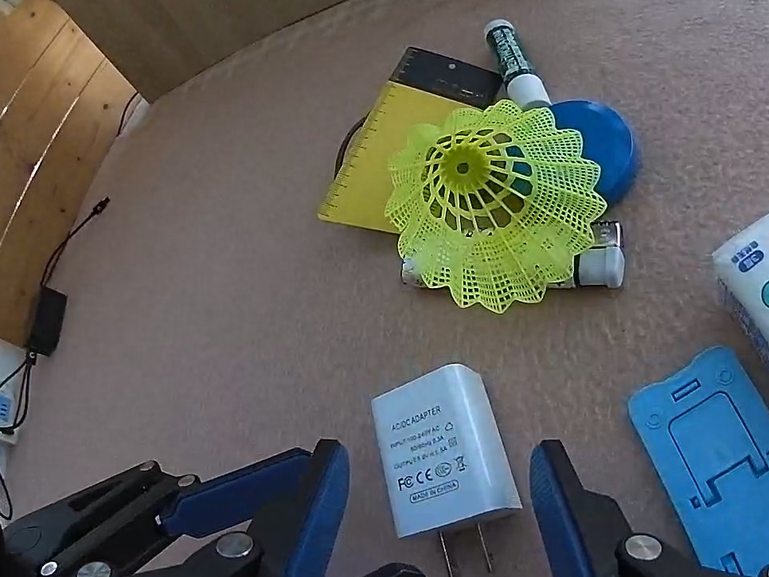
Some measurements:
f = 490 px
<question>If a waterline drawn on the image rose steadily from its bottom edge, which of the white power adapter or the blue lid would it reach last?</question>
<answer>The blue lid</answer>
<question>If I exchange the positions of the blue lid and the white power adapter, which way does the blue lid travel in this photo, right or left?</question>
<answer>Left</answer>
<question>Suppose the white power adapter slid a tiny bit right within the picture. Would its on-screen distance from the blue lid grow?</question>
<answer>No</answer>
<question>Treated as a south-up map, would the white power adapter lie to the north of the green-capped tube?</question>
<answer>Yes</answer>
